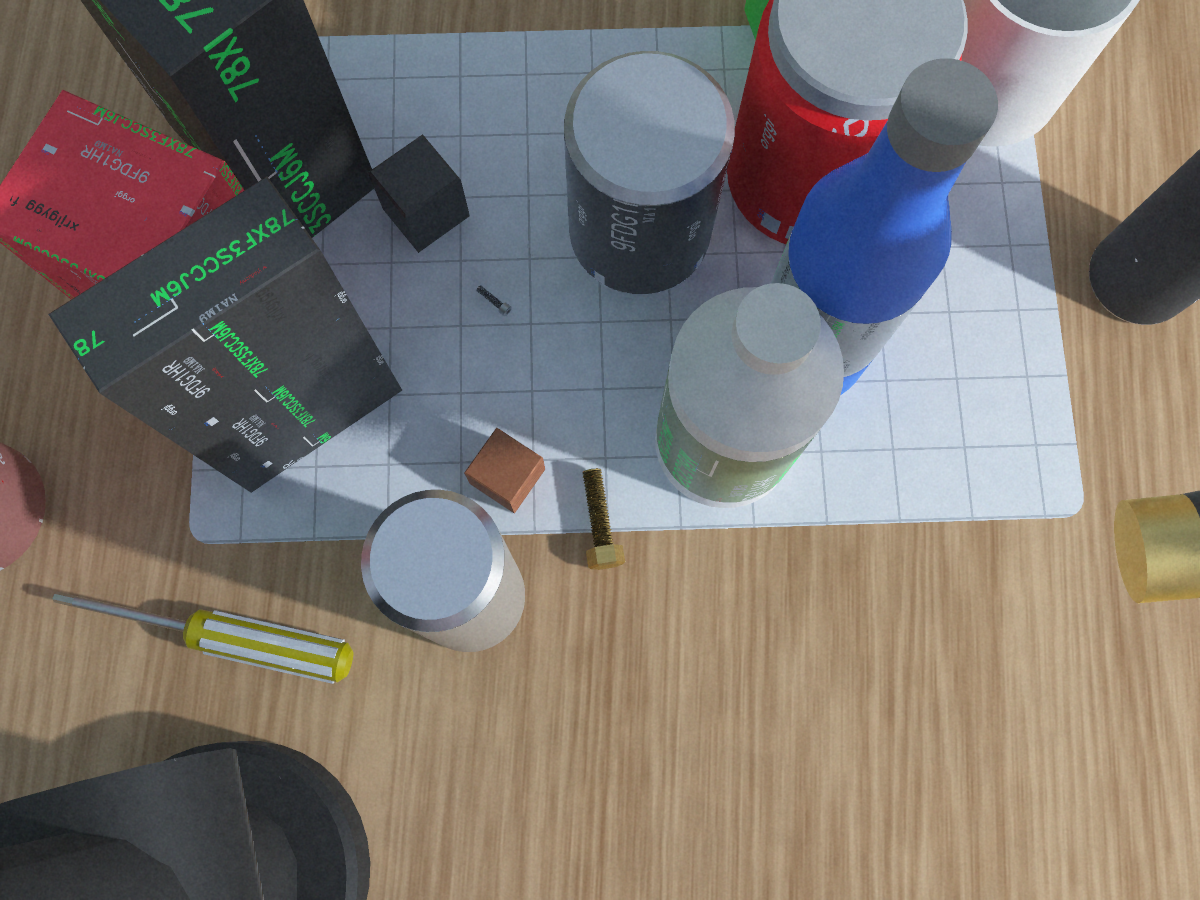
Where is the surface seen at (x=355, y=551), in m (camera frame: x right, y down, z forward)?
(-0.120, 0.050, 0.539)

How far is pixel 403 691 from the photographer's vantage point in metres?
0.523

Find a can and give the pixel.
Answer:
(443, 571)

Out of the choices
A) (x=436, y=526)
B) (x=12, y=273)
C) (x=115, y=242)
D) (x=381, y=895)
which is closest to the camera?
(x=436, y=526)

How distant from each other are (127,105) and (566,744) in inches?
16.19

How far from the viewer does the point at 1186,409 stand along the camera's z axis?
0.558 meters

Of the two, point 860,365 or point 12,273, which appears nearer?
point 860,365

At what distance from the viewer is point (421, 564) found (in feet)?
1.323

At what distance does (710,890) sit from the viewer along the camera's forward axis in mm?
503

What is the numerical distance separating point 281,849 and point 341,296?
0.231m

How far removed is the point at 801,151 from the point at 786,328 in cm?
13.4

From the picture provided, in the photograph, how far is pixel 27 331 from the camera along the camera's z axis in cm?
56.5

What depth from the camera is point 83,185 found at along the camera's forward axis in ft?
1.453

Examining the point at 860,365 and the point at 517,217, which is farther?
the point at 517,217

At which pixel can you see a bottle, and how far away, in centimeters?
(746, 393), 41.1 centimeters

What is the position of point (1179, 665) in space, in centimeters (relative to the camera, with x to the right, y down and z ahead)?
(27.8, 10.3, 52.8)

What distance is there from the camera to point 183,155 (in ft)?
1.464

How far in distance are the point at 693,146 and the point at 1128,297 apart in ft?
0.790

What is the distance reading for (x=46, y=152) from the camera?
0.446 m
